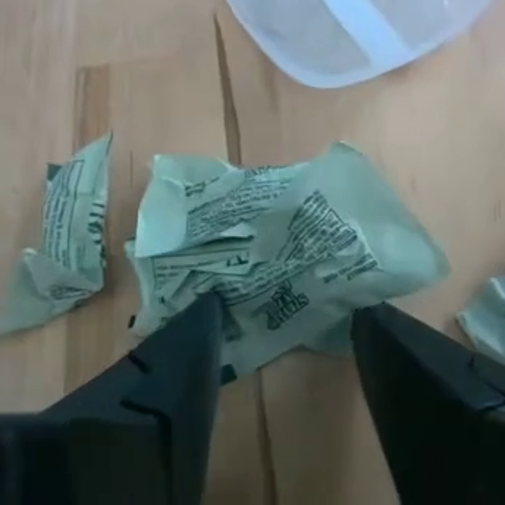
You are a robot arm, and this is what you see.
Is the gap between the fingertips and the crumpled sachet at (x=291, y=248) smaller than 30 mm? Yes.
